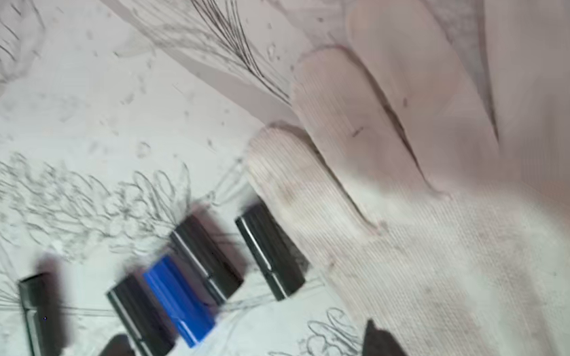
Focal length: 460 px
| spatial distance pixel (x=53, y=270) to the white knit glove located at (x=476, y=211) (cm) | 18.1 |
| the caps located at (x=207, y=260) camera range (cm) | 18.9 |
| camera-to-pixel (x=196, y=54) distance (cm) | 19.1 |
